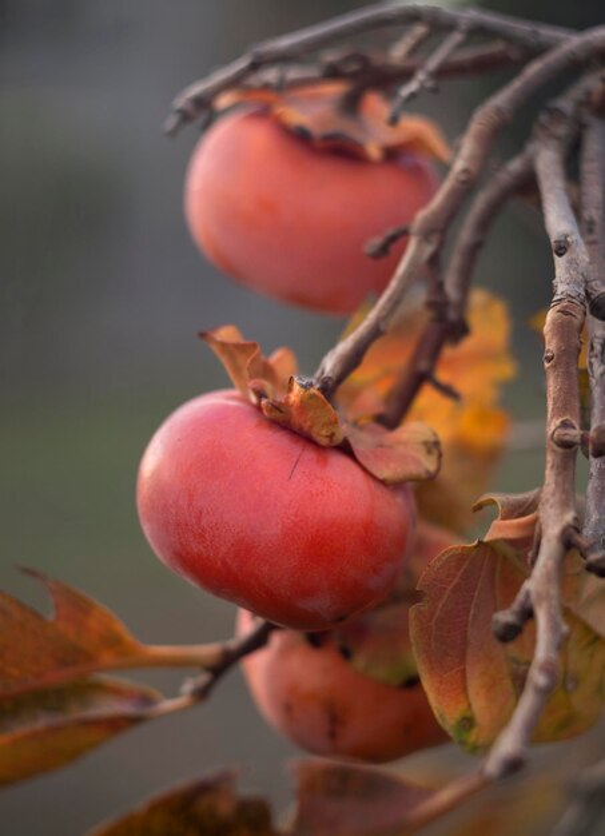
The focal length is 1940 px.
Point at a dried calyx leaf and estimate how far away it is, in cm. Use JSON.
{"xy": [345, 119], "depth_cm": 63.9}
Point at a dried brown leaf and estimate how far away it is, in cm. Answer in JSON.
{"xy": [395, 450], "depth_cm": 51.7}
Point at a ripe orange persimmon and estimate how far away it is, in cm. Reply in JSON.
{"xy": [269, 514], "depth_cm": 48.5}
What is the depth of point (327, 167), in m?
0.64
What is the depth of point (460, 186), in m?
0.53
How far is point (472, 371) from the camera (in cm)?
68.8
